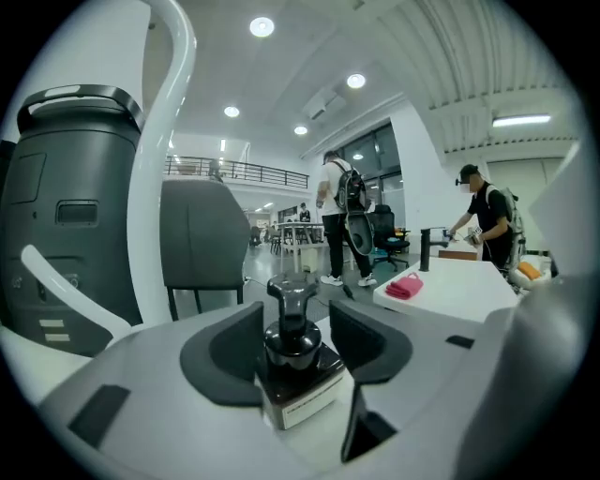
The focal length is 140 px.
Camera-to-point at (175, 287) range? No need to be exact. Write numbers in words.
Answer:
forty-five centimetres
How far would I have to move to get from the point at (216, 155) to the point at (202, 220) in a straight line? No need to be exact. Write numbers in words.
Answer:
six hundred twenty-seven centimetres
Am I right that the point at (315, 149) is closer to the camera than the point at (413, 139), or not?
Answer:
no
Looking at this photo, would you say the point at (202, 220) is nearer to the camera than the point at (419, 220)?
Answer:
yes
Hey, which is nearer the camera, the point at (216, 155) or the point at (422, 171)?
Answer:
the point at (422, 171)
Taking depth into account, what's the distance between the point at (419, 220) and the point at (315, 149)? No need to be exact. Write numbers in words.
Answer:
five hundred fifteen centimetres
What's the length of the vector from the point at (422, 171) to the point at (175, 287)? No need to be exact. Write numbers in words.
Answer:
five hundred twenty centimetres
